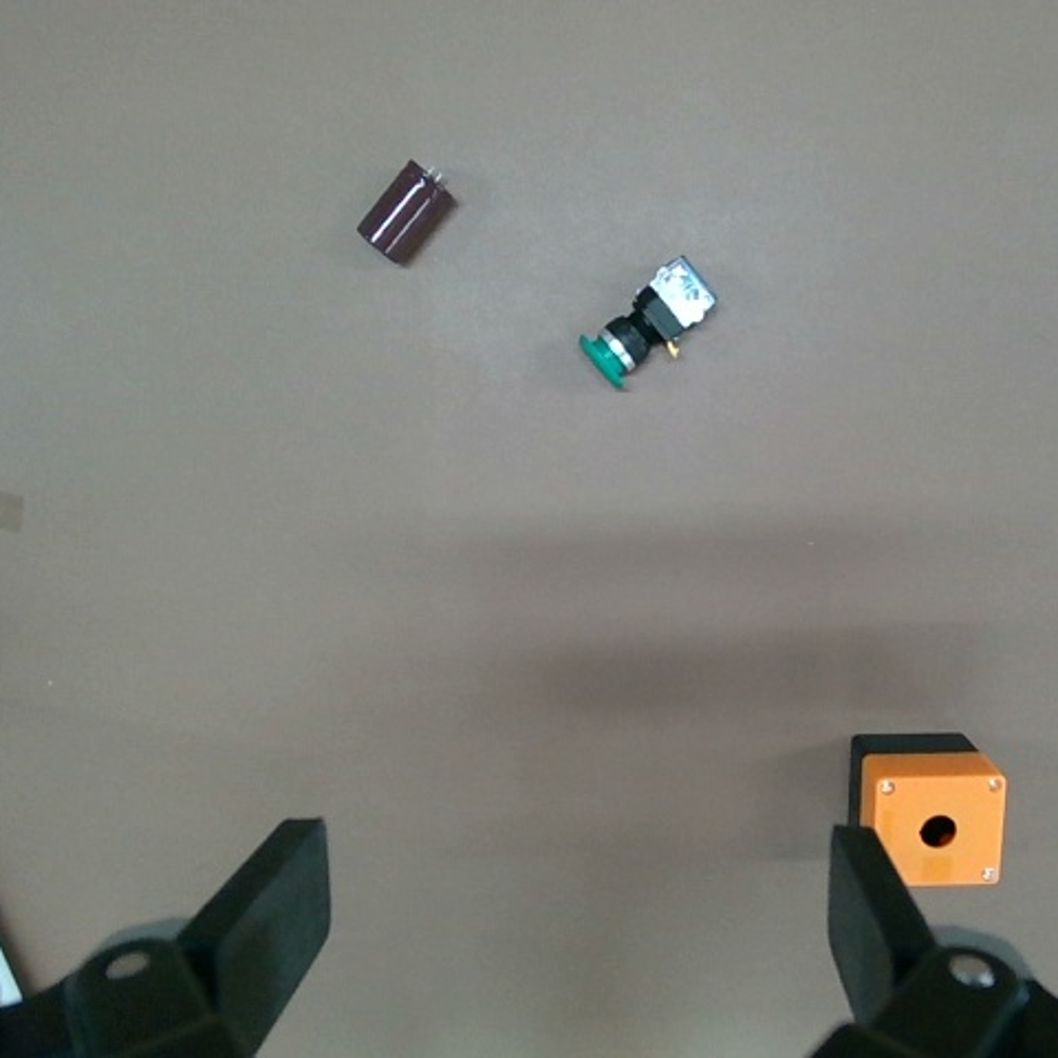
[request] If this photo were flipped horizontally, which side of the small dark cylinder at pixel (406, 210) would the green-capped button at pixel (651, 322) appear on, left or right?
[A] left
[B] right
[reply] A
[request] If the box drawn around the green-capped button at pixel (651, 322) is expanded until it covers the small dark cylinder at pixel (406, 210) too, which vertical edge of the box stays where it was, the left or right one?
[A] right
[B] left
[reply] A
[request] To get the orange box at pixel (933, 814) out of the picture by the shortest sideways route, do I slide it right or left?
[A] right
[B] left
[reply] A
